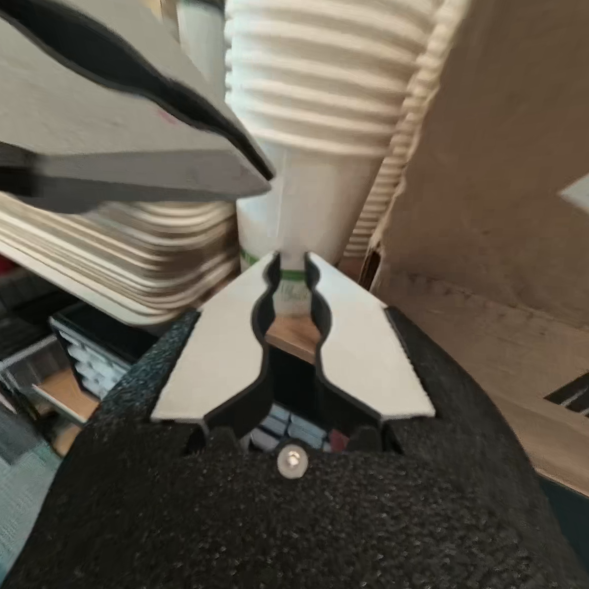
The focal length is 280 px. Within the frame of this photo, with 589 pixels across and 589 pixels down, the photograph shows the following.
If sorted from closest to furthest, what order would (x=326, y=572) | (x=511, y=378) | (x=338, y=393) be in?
(x=326, y=572) < (x=338, y=393) < (x=511, y=378)

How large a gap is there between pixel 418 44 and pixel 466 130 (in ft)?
0.19

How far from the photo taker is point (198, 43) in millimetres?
455

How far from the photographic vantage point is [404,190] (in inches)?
3.29

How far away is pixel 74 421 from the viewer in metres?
0.57

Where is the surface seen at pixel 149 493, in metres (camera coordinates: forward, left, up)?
(0.049, 0.024, -0.034)

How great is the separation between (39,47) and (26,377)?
28.77 inches

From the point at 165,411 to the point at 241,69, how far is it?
0.408 ft

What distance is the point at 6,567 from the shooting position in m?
0.86

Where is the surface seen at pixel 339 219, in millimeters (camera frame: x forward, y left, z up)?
(144, -24, 40)

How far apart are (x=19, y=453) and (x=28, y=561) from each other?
152.5 cm

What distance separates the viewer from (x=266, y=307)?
0.334 feet

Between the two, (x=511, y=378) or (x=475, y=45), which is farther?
(x=511, y=378)

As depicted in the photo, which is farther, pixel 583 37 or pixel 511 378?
pixel 511 378

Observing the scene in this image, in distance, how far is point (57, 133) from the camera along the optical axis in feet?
0.17

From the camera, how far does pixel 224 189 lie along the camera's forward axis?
0.08m

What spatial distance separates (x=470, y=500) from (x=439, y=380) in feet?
0.09

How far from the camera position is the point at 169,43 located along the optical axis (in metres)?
0.07

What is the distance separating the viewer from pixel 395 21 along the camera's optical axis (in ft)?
0.29

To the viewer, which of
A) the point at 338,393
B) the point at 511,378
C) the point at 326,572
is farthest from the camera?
the point at 511,378

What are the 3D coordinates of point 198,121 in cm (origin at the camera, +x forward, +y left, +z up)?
(7.8, 2.7, 5.0)

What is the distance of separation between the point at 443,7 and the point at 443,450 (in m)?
0.16
